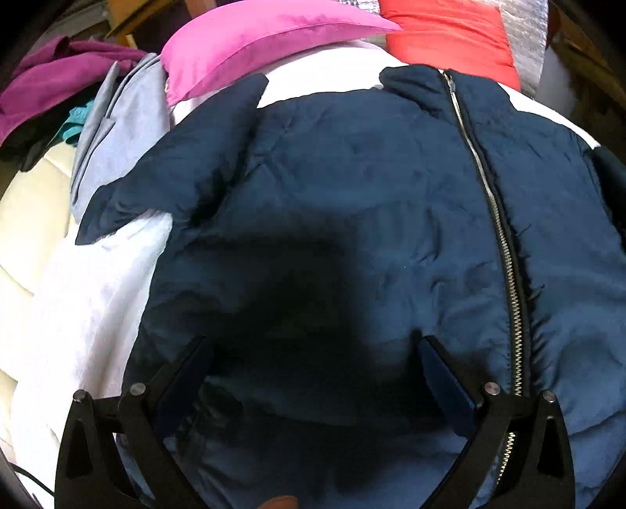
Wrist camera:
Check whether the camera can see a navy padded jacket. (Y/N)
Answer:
Y.
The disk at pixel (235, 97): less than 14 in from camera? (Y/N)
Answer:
No disk in this image.
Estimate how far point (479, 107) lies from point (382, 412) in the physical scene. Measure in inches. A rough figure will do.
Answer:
11 in.
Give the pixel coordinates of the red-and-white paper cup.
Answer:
No red-and-white paper cup visible.
